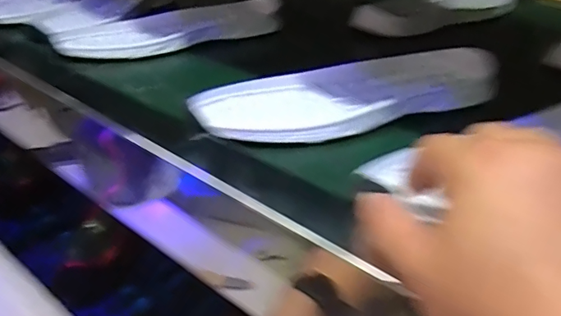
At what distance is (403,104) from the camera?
414mm

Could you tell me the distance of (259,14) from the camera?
619mm

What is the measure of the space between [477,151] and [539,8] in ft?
1.99

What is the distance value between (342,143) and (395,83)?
0.12m

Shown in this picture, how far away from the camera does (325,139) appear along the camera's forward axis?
0.39m

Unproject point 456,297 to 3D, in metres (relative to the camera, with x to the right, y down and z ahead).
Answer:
(0.067, 0.053, 0.205)

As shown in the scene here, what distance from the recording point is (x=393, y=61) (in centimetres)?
48.5

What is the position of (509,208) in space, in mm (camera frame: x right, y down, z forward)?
(89, 19, 209)

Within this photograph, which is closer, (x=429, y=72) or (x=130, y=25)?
(x=429, y=72)

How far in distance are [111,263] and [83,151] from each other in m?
0.19

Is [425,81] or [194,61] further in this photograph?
[194,61]

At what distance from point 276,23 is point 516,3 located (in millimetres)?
358

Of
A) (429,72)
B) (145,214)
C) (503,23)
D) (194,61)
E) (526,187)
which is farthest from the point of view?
(145,214)

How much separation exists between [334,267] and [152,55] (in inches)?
11.91

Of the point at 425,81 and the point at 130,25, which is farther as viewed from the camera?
the point at 130,25

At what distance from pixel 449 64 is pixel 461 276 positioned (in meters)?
0.32

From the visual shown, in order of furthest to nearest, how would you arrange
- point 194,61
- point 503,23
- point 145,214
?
1. point 145,214
2. point 503,23
3. point 194,61

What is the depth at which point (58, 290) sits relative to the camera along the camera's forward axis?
0.67 metres

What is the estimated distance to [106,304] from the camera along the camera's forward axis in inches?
27.71

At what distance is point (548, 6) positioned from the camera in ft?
2.41

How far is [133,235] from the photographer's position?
72.0 cm

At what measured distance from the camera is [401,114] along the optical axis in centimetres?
41.5

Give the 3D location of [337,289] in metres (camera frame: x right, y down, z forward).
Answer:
(0.057, 0.137, 0.547)
